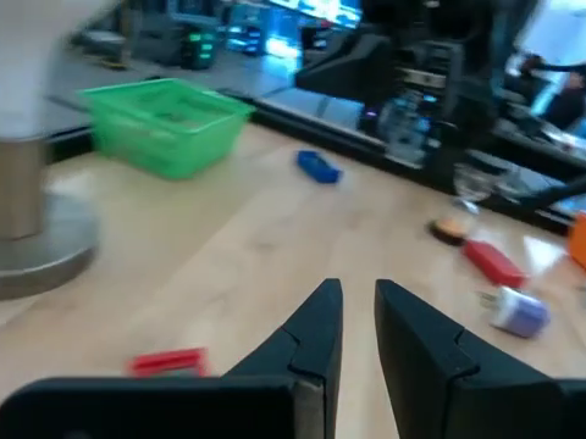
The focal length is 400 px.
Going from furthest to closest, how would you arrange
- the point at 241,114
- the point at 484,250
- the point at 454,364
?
the point at 241,114
the point at 484,250
the point at 454,364

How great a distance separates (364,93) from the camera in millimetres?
336

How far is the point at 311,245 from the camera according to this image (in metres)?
0.348

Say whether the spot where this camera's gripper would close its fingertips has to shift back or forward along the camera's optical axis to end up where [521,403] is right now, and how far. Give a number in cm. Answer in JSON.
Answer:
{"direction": "back", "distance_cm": 6.8}

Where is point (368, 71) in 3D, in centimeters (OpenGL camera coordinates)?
(6.4, 12.6, -33.2)

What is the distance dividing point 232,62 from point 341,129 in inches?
177.29

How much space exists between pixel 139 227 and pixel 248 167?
18.0cm

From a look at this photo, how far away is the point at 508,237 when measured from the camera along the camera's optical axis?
19.38 inches

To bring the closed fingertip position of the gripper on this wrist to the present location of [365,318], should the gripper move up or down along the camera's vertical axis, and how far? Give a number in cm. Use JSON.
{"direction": "down", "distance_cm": 5.1}

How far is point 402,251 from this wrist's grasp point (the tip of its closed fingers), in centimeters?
29.0

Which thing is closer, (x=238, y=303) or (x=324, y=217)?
(x=238, y=303)

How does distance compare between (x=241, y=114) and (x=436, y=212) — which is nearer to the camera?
(x=241, y=114)

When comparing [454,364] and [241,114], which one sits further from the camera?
[241,114]

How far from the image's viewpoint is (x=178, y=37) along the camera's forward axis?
3772mm

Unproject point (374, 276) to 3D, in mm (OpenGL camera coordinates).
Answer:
(69, -48, -333)

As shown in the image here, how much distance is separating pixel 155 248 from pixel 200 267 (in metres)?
0.037

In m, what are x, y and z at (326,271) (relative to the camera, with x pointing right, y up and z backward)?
(0.028, -0.042, -0.320)

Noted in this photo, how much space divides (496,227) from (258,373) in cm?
53.2

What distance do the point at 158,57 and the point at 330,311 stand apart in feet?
13.669

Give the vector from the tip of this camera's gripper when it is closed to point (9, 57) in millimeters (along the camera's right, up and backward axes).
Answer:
(-143, 92, -76)

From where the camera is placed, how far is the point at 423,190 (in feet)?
1.836

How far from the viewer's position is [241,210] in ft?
1.213

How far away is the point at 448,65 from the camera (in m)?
0.314

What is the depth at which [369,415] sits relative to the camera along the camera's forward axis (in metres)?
0.211

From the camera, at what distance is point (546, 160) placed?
83.6 centimetres

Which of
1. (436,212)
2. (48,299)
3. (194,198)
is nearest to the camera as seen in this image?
(48,299)
